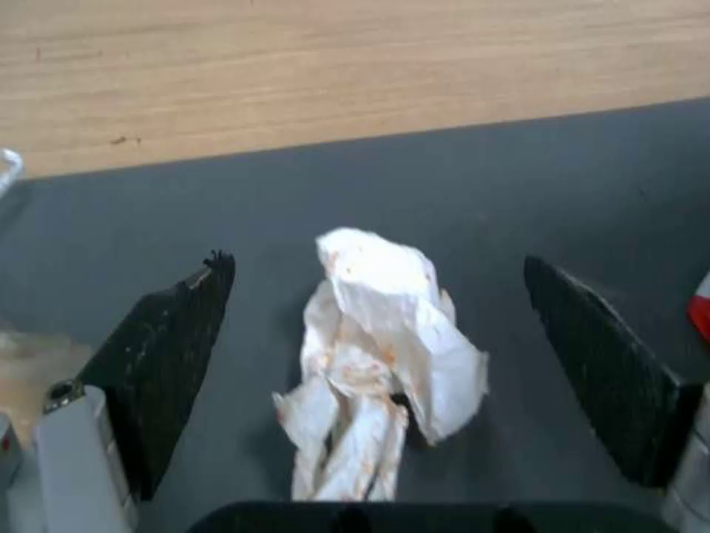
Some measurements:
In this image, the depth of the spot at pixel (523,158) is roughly 24 cm.
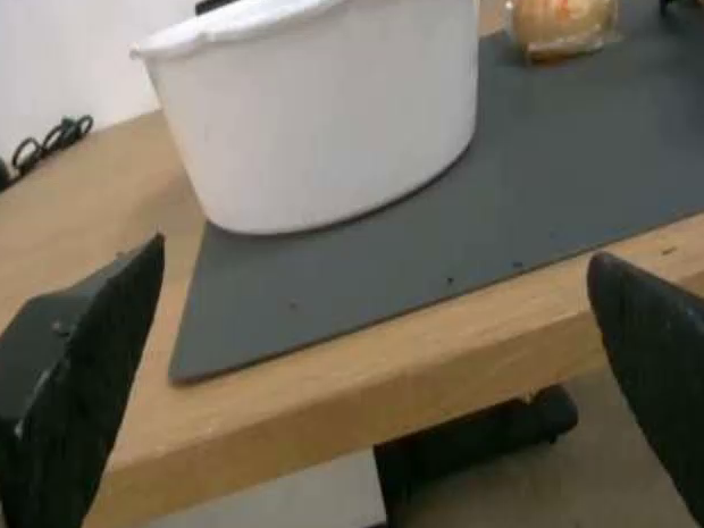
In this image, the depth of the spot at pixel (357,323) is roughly 24 cm.
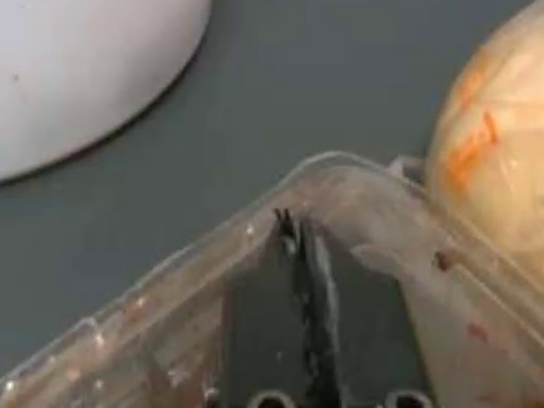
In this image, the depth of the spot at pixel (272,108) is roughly 23 cm.
